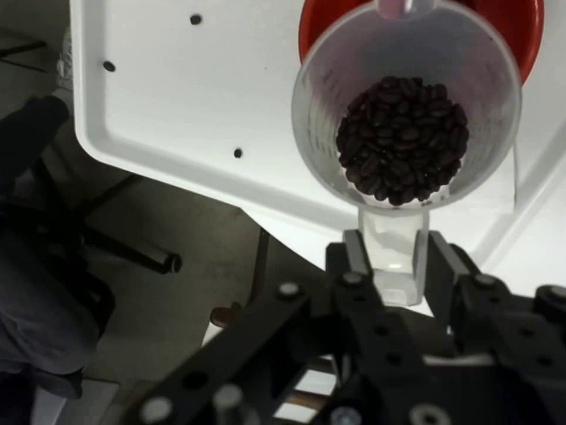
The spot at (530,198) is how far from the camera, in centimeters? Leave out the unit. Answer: 39.4
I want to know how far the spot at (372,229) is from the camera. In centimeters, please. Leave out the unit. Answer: 16.9
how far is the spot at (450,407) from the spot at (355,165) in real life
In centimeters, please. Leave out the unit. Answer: 13.3
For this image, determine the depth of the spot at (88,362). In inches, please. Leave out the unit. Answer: 38.0
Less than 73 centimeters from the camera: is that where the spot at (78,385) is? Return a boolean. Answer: False
